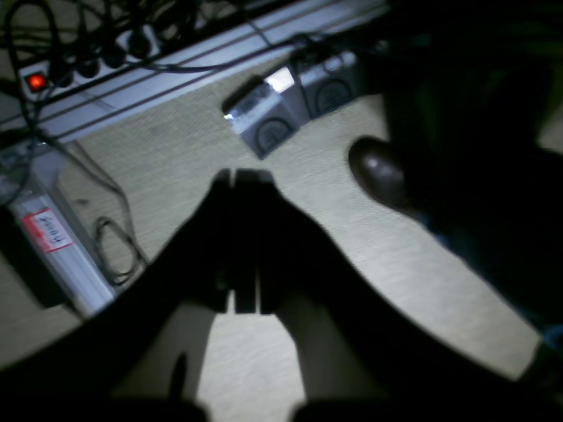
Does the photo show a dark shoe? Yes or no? Yes
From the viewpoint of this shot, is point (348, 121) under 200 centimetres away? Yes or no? Yes
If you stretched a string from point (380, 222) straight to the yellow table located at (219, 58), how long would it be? Can't see any yellow table
